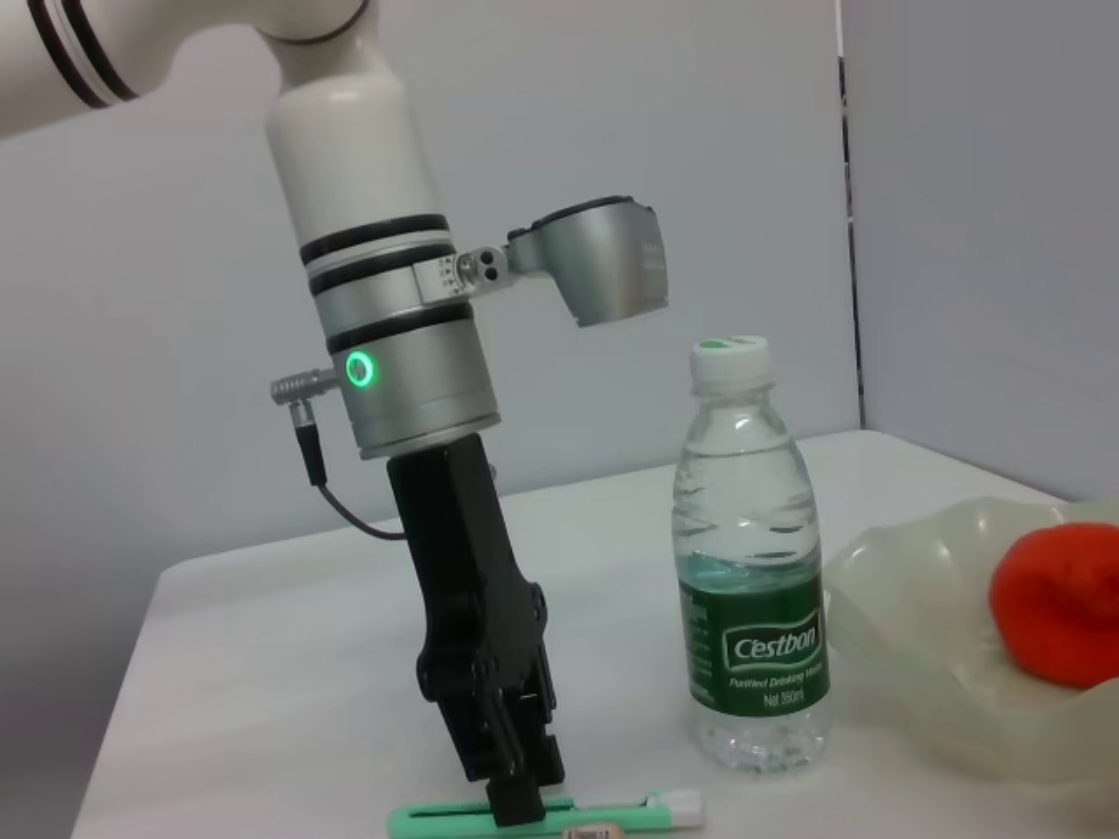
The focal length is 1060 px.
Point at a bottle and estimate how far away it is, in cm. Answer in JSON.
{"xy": [743, 514], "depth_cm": 41.9}
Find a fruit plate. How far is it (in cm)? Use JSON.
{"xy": [911, 621], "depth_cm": 51.9}
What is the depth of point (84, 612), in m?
0.831
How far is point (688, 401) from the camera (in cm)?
91.4
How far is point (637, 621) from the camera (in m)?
0.610
